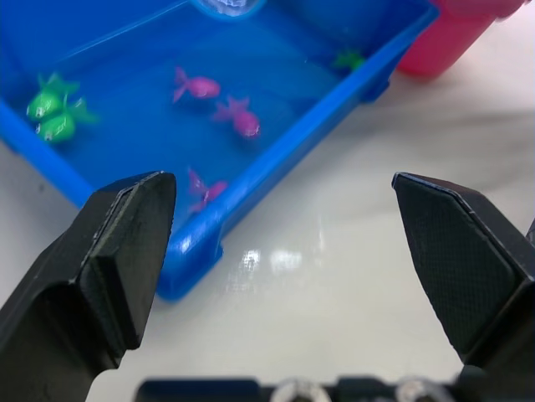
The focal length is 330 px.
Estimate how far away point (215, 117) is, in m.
0.25
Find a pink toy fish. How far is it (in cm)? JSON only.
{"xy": [203, 88], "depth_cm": 25.4}
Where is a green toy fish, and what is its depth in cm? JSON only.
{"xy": [348, 59], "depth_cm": 30.2}
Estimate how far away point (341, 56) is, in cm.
30.5
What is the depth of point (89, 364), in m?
0.06
